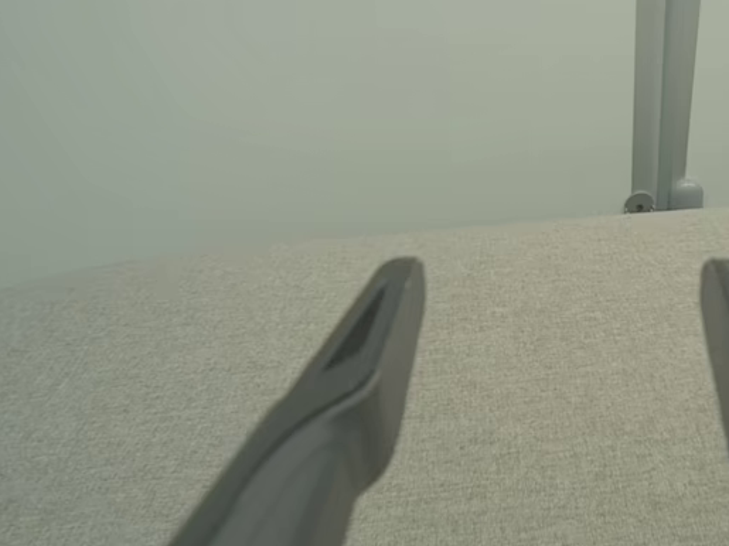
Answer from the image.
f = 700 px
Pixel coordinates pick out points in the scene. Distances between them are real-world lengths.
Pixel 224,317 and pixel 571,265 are 20.3 cm apart.
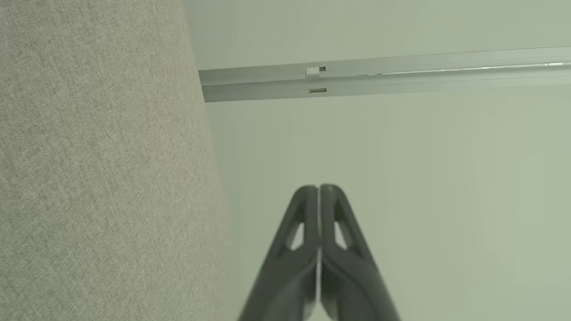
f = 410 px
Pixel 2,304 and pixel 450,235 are 93.0 cm apart.
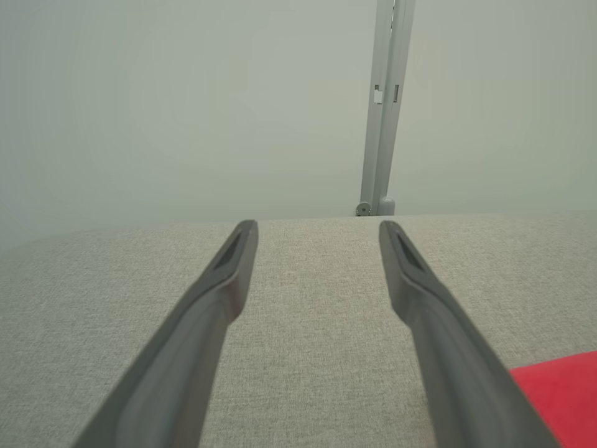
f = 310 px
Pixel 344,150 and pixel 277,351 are 51.9 cm apart.
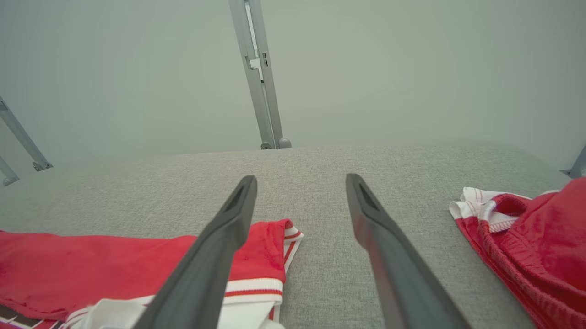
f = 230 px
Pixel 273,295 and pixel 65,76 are 100.5 cm apart.
